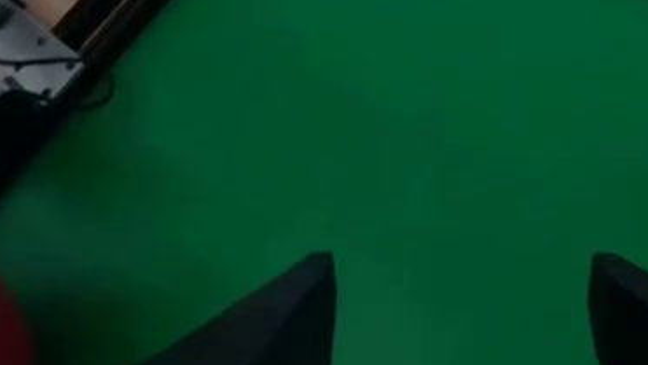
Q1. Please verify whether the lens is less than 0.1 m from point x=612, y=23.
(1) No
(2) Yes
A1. (1) No

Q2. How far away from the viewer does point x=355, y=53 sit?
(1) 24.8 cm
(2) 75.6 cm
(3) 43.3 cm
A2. (3) 43.3 cm

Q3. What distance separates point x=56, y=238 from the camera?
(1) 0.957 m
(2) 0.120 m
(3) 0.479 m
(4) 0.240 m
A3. (3) 0.479 m

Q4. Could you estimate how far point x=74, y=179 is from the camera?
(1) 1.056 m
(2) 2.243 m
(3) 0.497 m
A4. (3) 0.497 m

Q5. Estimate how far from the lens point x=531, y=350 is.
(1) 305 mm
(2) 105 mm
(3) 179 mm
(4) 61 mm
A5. (1) 305 mm

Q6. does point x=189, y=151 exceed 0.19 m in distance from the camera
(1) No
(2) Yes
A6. (2) Yes

